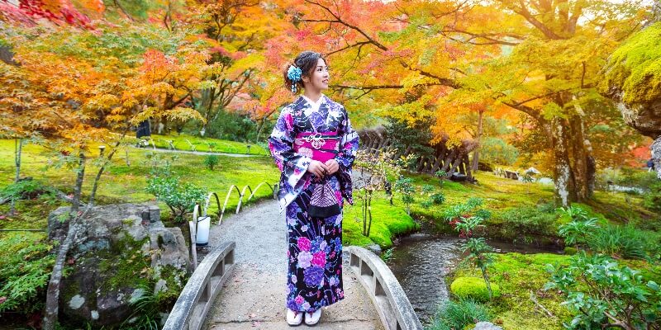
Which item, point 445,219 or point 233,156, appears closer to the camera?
point 445,219

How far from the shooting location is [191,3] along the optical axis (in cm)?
1518

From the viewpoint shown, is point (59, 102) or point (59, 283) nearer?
point (59, 283)

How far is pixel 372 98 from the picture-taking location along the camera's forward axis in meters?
11.3

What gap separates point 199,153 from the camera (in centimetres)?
1534

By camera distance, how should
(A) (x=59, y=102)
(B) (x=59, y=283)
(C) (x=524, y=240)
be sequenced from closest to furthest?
(B) (x=59, y=283) → (A) (x=59, y=102) → (C) (x=524, y=240)

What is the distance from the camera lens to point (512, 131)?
19203 mm

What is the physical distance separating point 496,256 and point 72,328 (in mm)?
6265

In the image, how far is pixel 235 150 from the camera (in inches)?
691

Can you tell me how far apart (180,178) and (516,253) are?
26.7 feet

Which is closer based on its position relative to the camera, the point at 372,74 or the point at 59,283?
the point at 59,283

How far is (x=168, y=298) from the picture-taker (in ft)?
12.7

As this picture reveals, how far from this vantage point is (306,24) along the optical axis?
28.3 feet

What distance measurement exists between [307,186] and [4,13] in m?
6.37

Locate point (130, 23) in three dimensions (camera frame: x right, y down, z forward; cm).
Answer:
(-491, -347, 880)

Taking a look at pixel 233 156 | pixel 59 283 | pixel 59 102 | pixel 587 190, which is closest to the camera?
pixel 59 283

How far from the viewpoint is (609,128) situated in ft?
40.7

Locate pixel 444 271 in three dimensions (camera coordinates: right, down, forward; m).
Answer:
(1.97, 1.85, 6.24)

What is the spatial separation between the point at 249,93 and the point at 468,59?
12926mm

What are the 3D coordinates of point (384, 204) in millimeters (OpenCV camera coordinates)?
(1536, 1114, 10195)

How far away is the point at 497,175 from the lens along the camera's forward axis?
22297mm

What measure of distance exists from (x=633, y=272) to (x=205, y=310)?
338cm

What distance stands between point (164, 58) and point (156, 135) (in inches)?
562
